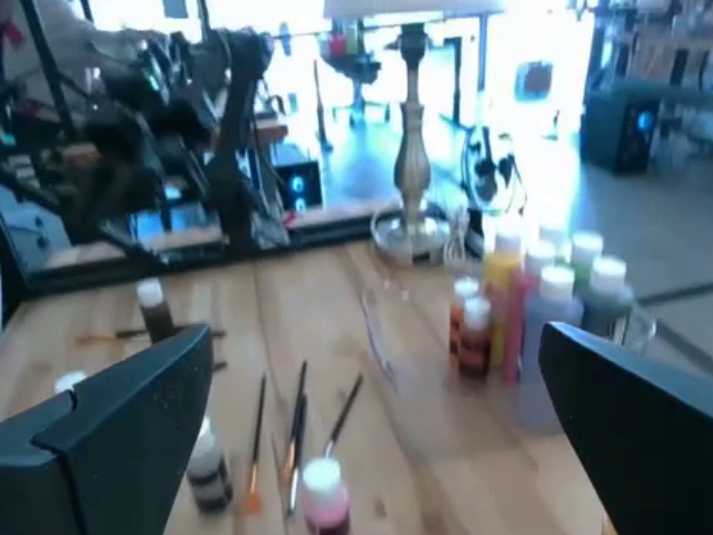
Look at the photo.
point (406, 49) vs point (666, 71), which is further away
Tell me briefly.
Point (666, 71) is deeper.
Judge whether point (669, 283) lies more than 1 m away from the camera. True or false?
true
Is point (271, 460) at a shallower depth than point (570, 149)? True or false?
true
